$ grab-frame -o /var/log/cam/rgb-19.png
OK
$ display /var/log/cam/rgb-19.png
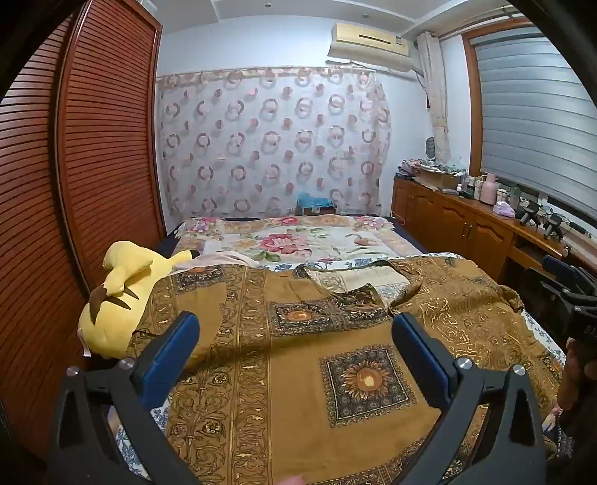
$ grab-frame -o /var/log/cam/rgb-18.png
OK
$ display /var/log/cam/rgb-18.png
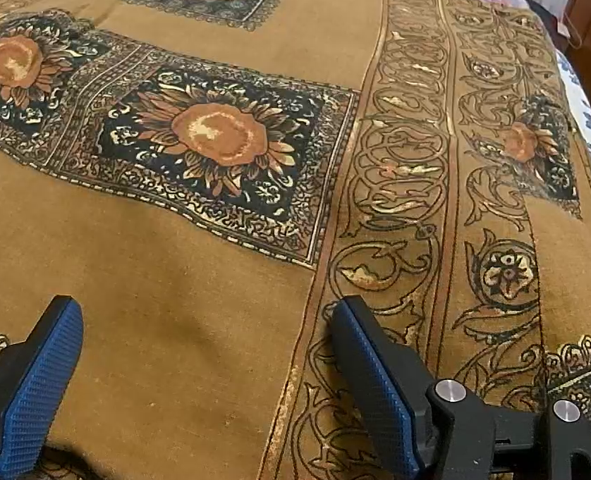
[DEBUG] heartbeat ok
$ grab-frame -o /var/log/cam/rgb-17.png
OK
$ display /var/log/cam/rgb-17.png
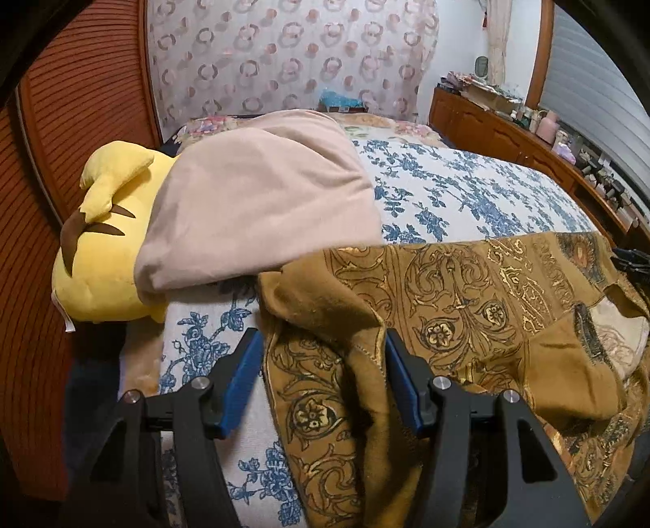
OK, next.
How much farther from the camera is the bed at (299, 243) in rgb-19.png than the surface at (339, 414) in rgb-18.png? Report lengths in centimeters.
116.4 cm
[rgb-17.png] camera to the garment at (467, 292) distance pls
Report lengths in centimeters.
14.1 cm
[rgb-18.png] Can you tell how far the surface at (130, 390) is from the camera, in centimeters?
9.9 cm
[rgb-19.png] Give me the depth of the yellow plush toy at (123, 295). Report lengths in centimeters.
46.5 cm
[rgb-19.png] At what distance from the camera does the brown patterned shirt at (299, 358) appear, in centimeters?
26.2 cm
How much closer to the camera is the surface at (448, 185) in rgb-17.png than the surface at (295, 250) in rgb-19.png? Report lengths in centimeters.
93.3 cm
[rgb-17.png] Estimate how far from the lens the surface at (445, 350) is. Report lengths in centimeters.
11.7 cm
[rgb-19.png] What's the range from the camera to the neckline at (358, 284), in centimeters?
40.7 cm
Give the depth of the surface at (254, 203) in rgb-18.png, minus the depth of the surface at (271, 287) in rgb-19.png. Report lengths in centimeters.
-24.9 cm
